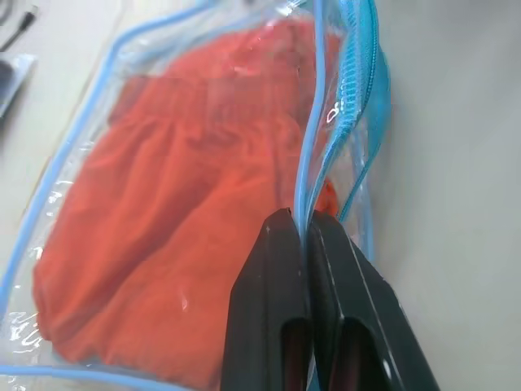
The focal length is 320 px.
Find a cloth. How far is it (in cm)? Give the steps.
Position in the image: (172, 195)
Edges: (111, 364), (246, 31)
Apparent size = sqrt((246 - 111)^2 + (364 - 31)^2) = 359 px
Physical size: about 18.3 cm
Distance from the camera = focal length * physical size / apparent size = 320 * 18.3 / 359 = 16.3 cm
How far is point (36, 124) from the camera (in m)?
0.330
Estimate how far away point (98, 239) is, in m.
0.162
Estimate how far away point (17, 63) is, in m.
0.349
